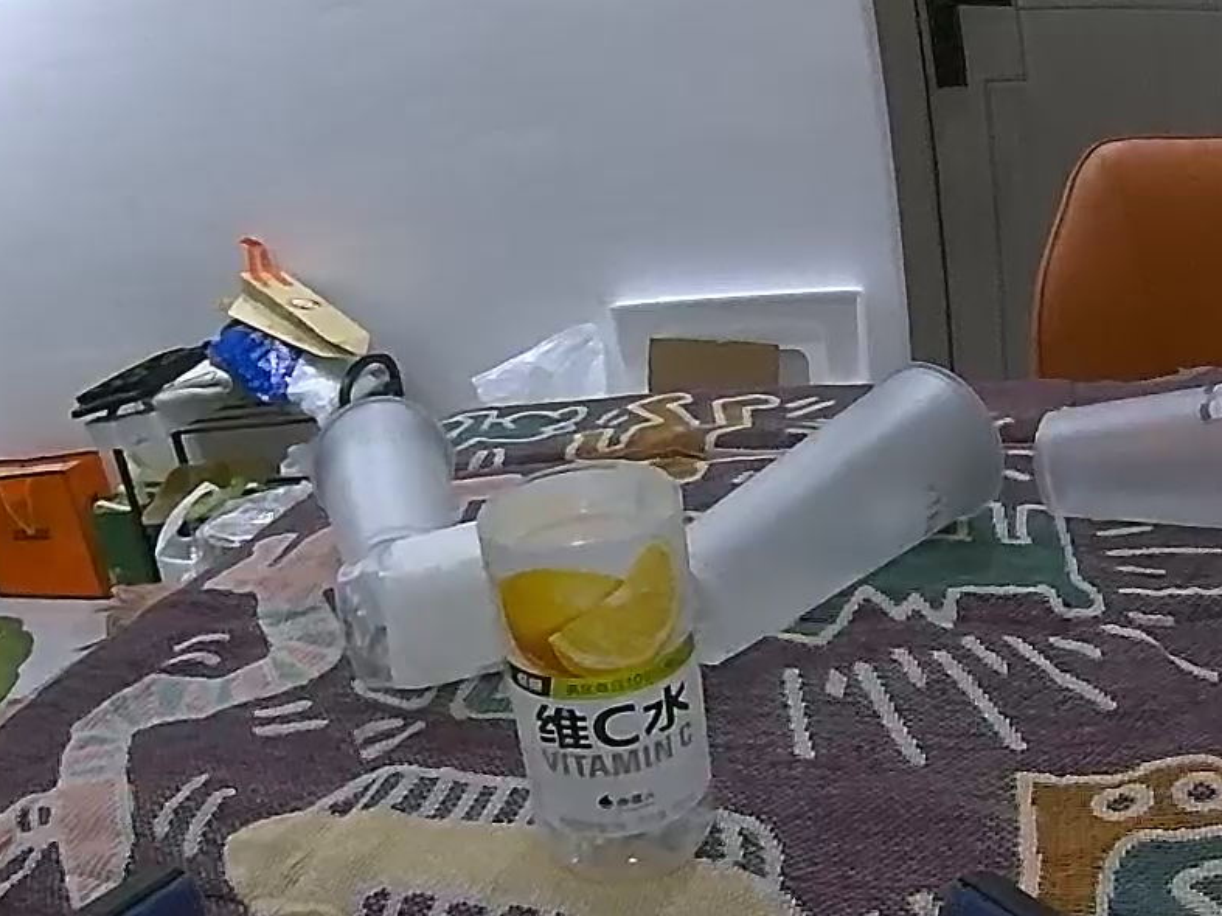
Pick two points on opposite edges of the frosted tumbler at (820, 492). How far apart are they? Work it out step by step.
True size ≈ 6.5 cm
Endpoints: (793, 448), (869, 572)
Size in pixels = √((869 - 793)² + (572 - 448)²) = 145 px
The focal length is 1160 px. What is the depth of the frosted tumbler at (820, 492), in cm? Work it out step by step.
Distance from the camera = focal length · true size / size in pixels = 1160 · 6.5 / 145 = 52.0 cm
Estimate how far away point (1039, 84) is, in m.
1.589
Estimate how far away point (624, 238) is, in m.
1.952
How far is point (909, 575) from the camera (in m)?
0.515
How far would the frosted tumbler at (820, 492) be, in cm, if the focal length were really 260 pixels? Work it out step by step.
Distance from the camera = focal length · true size / size in pixels = 260 · 6.5 / 145 = 11.7 cm
